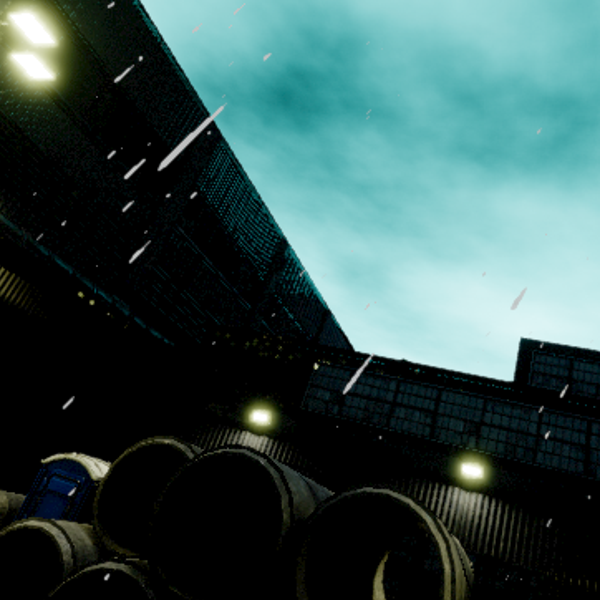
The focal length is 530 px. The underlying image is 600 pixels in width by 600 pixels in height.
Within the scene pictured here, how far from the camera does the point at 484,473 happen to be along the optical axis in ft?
42.5

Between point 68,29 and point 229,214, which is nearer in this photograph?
point 68,29

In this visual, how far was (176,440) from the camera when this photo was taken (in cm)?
995

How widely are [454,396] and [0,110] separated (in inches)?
530

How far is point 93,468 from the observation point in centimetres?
1231

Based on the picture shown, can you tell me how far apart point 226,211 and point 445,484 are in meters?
14.1

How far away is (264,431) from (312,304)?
16602 mm

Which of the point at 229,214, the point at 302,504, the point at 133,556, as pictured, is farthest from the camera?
the point at 229,214

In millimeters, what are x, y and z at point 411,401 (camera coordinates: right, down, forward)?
(3187, 2842, 14570)

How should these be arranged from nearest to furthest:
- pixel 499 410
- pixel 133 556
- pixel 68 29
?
pixel 133 556, pixel 499 410, pixel 68 29

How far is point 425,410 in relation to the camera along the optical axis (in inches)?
564

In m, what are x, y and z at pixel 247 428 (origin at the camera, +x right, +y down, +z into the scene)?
(-1.37, 3.68, 15.72)

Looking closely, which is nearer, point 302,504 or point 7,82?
point 302,504

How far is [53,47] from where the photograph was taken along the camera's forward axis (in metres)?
14.7

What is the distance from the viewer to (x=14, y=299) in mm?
14913

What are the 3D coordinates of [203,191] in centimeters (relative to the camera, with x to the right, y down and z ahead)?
(-355, -417, 2090)

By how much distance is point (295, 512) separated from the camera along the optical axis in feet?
23.5

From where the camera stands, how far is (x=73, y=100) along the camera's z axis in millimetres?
15501

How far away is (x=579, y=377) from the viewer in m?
16.1

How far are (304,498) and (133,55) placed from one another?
14694 millimetres

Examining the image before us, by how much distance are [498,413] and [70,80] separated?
578 inches

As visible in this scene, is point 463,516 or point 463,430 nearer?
point 463,516

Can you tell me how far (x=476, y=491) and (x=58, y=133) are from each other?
14.4m
